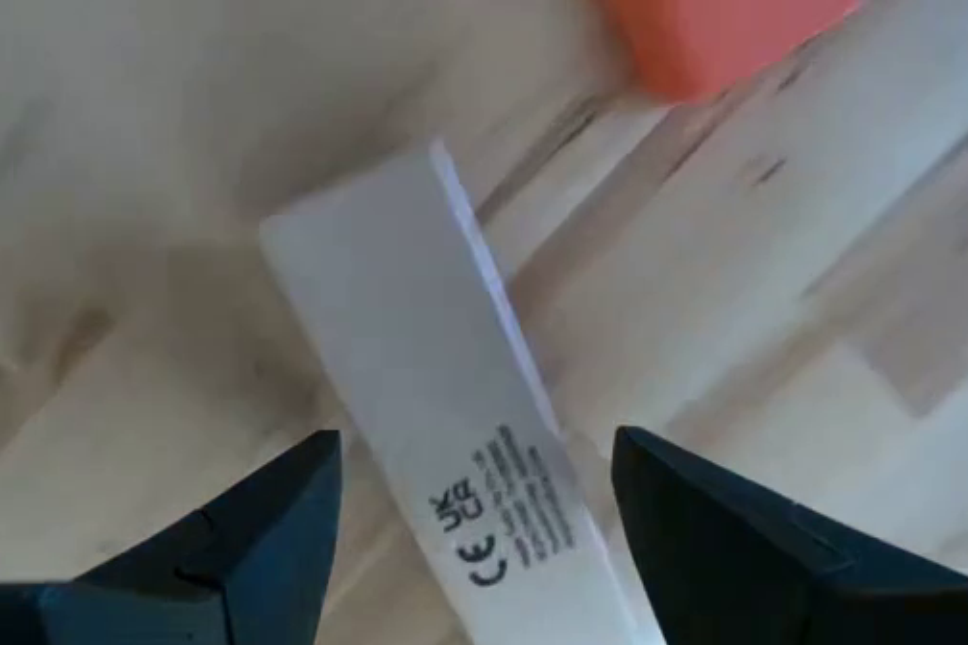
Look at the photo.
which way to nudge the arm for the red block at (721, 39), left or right right
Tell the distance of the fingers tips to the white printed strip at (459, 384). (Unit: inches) 0.6
